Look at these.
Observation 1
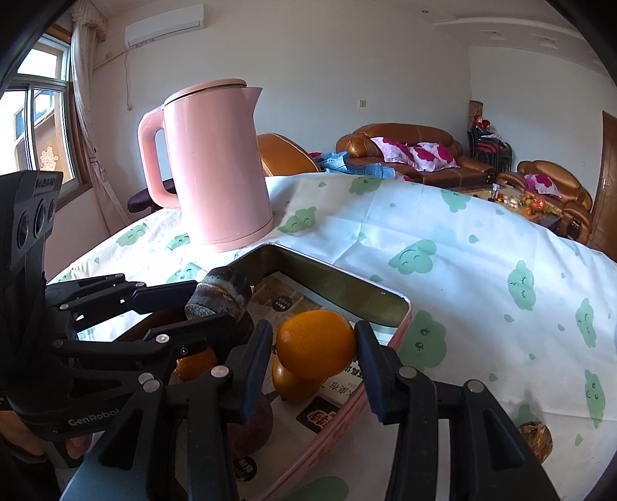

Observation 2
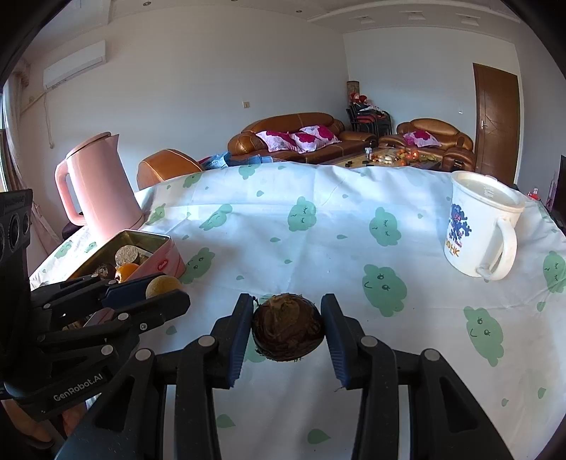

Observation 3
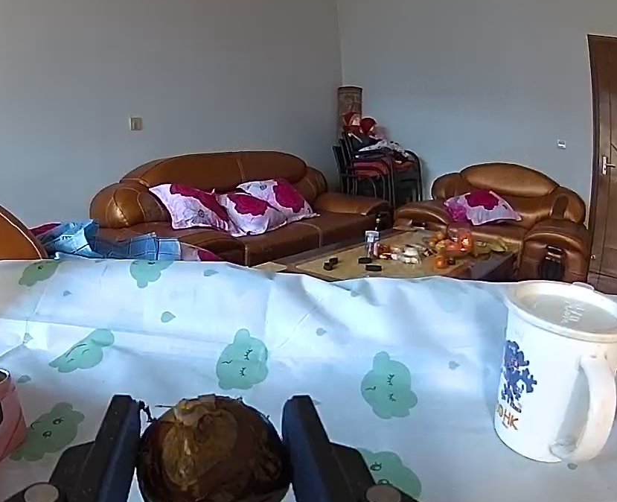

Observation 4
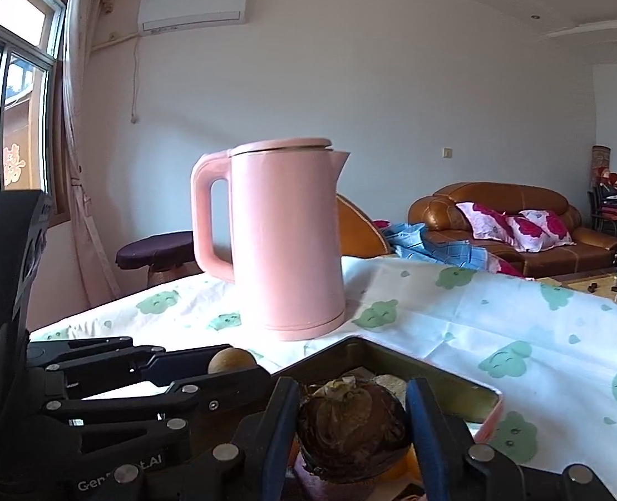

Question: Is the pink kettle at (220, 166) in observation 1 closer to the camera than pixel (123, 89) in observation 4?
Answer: yes

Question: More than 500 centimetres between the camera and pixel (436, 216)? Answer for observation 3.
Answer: no

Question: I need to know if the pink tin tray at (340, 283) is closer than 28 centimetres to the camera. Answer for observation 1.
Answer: yes

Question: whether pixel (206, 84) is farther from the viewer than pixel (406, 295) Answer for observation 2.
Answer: yes

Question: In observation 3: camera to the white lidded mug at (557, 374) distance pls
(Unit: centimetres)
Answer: 24 centimetres

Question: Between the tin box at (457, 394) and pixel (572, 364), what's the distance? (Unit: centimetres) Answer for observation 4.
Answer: 16 centimetres

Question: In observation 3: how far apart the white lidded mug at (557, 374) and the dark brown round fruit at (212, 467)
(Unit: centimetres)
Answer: 22 centimetres

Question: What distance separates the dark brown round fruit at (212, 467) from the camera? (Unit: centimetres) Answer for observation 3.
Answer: 9 centimetres

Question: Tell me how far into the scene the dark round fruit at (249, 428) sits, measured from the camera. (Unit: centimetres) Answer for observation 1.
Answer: 10 centimetres

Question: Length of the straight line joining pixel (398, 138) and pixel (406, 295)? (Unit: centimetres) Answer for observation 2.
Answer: 335 centimetres

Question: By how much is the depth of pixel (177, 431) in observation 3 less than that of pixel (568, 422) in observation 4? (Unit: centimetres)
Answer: 10 centimetres

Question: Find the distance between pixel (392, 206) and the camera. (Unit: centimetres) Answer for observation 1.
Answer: 30 centimetres

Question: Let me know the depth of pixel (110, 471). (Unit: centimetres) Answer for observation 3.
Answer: 8 centimetres

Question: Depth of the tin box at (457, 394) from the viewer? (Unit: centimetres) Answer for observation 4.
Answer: 22 centimetres

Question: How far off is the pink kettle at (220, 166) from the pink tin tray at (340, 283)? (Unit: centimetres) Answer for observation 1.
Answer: 20 centimetres

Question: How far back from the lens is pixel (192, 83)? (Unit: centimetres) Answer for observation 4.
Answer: 220 centimetres

